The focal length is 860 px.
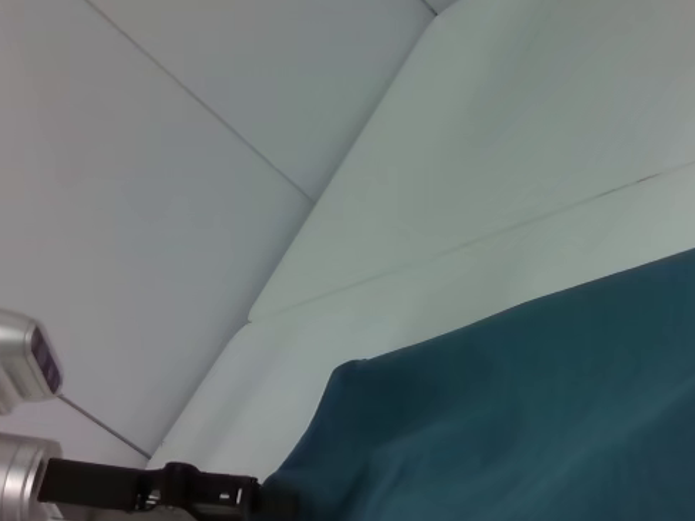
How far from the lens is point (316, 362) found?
2.594 feet

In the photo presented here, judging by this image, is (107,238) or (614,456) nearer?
(614,456)

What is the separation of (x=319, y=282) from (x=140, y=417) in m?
0.265

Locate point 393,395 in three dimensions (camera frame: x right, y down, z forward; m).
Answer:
(0.032, 0.093, 0.594)

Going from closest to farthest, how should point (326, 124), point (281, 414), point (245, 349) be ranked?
point (281, 414) < point (245, 349) < point (326, 124)

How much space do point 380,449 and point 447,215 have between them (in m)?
0.279

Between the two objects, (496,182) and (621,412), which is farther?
(496,182)

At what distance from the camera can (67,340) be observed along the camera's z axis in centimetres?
98.0

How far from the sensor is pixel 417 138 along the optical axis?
100.8cm

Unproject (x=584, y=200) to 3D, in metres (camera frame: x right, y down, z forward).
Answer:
(0.168, -0.043, 0.604)

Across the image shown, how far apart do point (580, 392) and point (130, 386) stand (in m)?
0.673

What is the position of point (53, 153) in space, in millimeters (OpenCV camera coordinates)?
(-335, -123, 1011)

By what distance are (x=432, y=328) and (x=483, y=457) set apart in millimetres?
191

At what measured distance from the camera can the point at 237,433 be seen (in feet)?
2.712

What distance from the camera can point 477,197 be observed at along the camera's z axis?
756mm

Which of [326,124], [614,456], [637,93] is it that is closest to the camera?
[614,456]

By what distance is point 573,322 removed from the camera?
490mm

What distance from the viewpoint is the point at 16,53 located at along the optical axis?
39.73 inches

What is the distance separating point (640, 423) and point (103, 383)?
0.728 metres

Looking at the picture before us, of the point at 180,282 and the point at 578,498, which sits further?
the point at 180,282

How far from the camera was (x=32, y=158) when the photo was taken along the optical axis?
99.8 cm

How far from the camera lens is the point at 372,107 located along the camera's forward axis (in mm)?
1272

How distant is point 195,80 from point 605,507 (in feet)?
2.894
